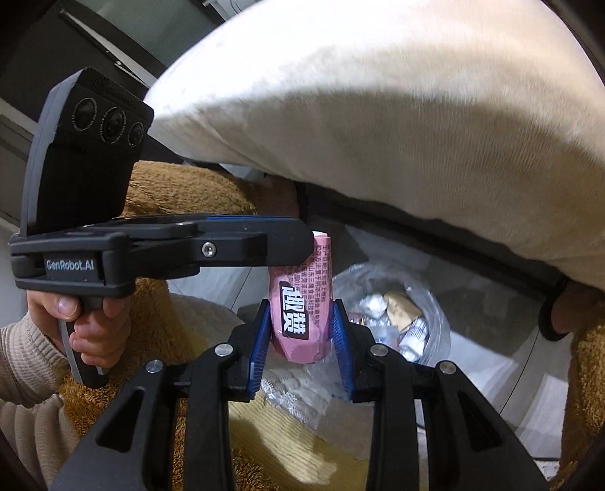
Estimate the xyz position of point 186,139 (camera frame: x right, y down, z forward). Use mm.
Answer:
(-175, -173, 301)

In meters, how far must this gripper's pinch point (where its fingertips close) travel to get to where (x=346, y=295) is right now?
0.310

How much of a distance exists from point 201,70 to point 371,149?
22.9 cm

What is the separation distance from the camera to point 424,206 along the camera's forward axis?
6.95 inches

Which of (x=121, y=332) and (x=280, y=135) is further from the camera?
(x=280, y=135)

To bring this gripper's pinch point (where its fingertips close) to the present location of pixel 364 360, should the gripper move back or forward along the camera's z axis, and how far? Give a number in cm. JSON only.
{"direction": "back", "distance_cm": 5.7}

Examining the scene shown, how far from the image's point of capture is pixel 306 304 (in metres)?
0.097

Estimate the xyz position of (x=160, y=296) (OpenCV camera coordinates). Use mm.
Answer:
(-150, 49, 216)

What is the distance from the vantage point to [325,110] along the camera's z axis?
133 millimetres

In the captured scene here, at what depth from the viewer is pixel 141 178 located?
24.9 centimetres

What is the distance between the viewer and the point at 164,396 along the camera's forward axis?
5.3 centimetres

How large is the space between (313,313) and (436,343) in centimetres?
31.4

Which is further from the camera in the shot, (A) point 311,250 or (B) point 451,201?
(B) point 451,201

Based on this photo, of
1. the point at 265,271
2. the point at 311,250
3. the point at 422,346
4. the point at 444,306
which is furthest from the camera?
the point at 265,271

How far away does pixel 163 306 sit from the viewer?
21.4cm

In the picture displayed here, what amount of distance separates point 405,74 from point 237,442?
314mm

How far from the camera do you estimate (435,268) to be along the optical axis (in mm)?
437

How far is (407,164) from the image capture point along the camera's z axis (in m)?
0.140

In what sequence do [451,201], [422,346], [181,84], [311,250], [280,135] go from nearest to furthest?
[311,250], [451,201], [280,135], [181,84], [422,346]

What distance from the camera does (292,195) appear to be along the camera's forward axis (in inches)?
20.34

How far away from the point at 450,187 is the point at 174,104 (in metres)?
0.332

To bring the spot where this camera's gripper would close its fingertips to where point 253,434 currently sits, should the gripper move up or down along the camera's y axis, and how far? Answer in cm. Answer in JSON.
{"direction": "down", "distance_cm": 15.4}

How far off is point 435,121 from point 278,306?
4.88 inches

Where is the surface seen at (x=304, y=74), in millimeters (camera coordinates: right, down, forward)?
(3, -116, 121)

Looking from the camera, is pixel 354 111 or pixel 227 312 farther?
pixel 227 312

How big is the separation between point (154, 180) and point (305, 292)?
28.7 centimetres

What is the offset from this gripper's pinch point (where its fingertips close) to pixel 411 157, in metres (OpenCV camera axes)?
(0.072, -0.098, 0.002)
